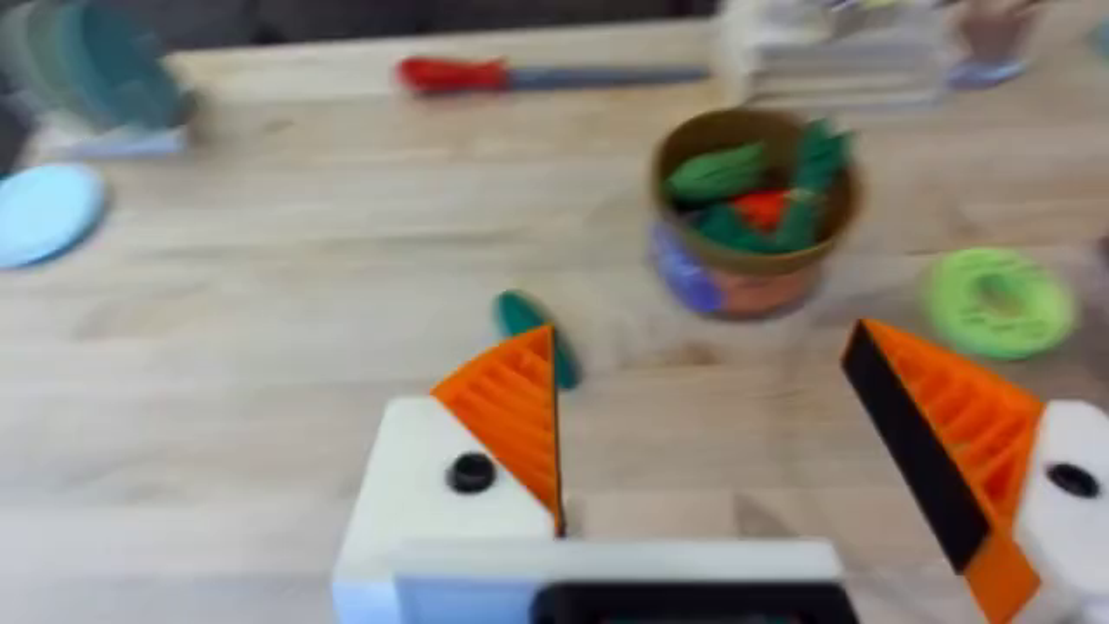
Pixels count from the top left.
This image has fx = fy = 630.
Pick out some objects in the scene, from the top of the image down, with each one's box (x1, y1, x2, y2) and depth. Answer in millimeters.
1. teal plate: [57, 0, 185, 130]; 551 mm
2. brown cup: [650, 109, 861, 317]; 427 mm
3. brown bowl: [652, 109, 861, 276]; 461 mm
4. green toy vegetable: [773, 120, 849, 253]; 415 mm
5. dark green oval object: [665, 144, 764, 201]; 451 mm
6. light blue disc: [0, 165, 106, 269]; 573 mm
7. orange toy carrot: [731, 191, 785, 234]; 450 mm
8. green toy vegetable: [698, 203, 780, 253]; 441 mm
9. green ring: [925, 248, 1076, 361]; 467 mm
10. dark green oval object: [494, 291, 580, 390]; 462 mm

